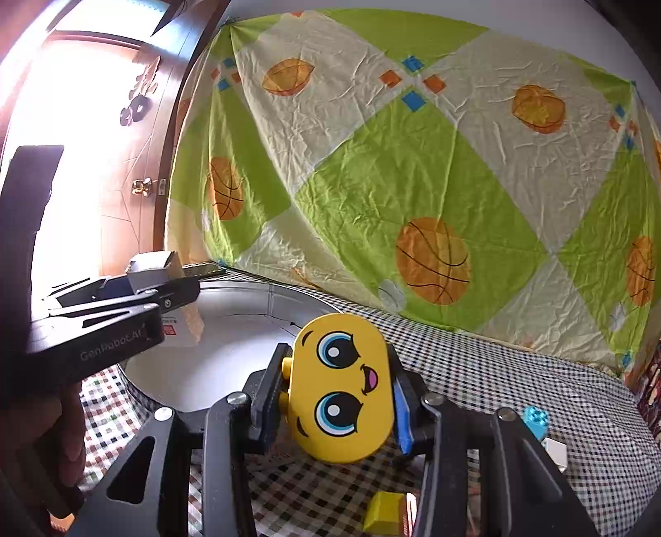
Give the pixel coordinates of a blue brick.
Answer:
(534, 419)

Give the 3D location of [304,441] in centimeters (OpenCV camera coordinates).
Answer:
(-0.9, 5.1, 7.1)

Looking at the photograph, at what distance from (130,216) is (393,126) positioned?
3.110ft

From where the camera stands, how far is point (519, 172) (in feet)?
1.126

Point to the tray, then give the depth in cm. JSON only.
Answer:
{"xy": [256, 322], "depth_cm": 37.0}

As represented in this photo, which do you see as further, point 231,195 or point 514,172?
point 231,195

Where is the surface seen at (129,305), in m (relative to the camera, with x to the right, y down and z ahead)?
(-0.106, 0.011, 0.101)

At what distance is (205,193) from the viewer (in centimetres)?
60.0

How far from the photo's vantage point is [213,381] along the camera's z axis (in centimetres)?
23.5

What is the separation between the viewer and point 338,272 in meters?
0.546

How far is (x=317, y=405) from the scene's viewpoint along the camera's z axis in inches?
3.13

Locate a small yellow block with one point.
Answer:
(383, 514)

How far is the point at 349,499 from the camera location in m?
0.138

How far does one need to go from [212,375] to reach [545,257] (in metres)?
0.570

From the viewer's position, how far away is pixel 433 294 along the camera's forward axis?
46.9 cm

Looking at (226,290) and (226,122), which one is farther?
(226,122)

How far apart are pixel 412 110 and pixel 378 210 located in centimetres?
21.9

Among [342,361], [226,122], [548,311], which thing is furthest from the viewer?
[226,122]

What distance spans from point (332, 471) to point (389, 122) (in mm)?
535

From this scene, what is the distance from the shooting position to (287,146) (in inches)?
19.44
